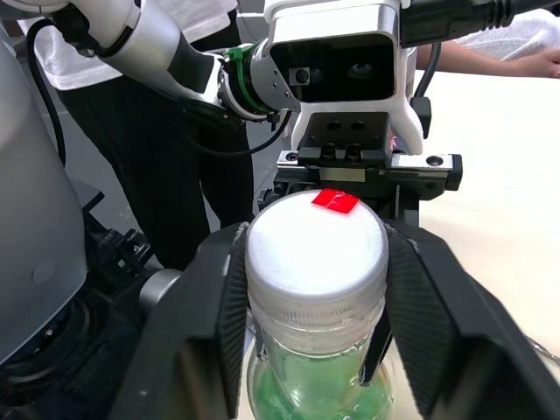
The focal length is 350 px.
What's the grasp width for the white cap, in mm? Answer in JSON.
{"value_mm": 34}

